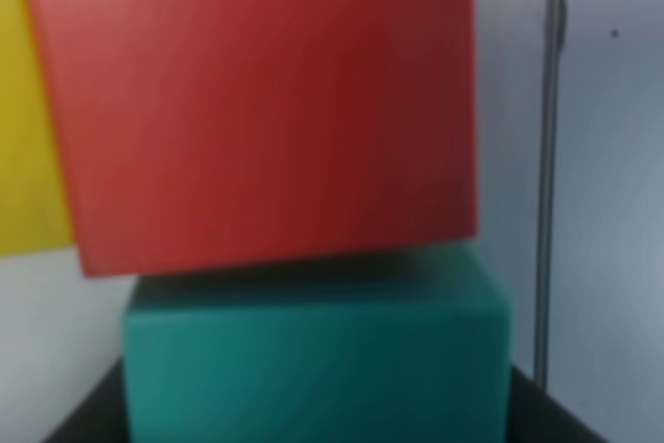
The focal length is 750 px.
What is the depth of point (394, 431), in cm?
9.0
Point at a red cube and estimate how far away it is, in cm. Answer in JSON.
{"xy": [260, 67], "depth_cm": 7.7}
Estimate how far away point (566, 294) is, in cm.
12.1
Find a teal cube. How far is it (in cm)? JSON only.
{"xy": [314, 363], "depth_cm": 8.7}
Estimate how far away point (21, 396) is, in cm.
9.6
